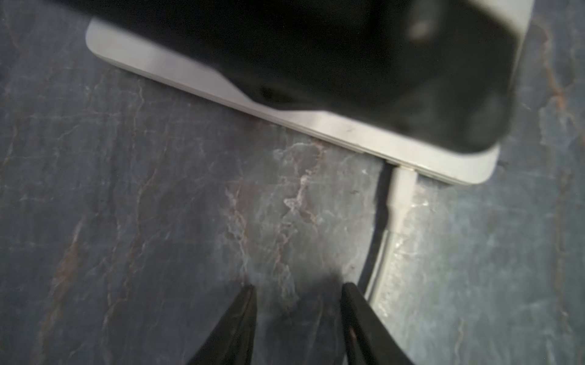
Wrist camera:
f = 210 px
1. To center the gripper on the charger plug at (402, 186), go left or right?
Right
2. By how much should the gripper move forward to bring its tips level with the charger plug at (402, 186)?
0.024 m
